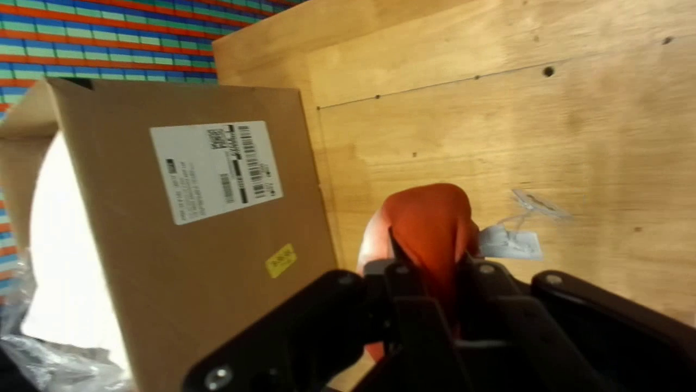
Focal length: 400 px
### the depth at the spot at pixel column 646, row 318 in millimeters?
103

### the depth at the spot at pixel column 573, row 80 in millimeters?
380

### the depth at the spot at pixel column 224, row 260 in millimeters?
455

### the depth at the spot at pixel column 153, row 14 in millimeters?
907

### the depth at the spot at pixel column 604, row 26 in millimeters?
358

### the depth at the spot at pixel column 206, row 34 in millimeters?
1010

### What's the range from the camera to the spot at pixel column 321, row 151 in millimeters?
596

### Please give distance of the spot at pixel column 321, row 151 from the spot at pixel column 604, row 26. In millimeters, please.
371

